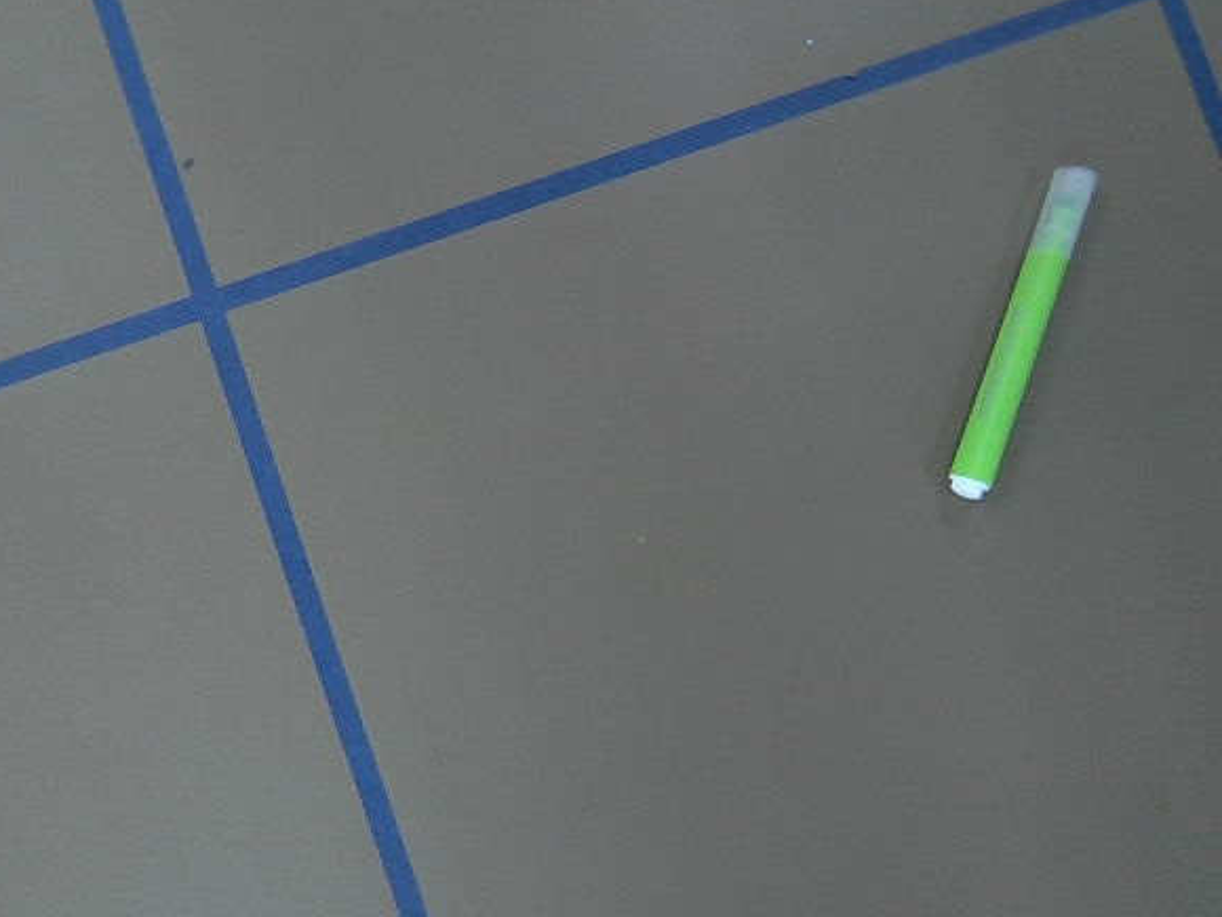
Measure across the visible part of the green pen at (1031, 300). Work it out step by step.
Real size ≈ 13.5 cm
Opposite edges: (965, 496), (1077, 166)
Apparent size = √((1077 − 965)² + (496 − 166)²) = 348 px
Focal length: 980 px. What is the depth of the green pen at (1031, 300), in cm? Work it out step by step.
Distance from the camera = focal length × real size / apparent size = 980 × 13.5 / 348 = 38.0 cm
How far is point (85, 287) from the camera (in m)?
0.381
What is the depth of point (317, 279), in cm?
38.2
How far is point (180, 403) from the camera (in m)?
0.380
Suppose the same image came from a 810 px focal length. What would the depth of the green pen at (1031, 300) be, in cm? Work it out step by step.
Distance from the camera = focal length × real size / apparent size = 810 × 13.5 / 348 = 31.4 cm
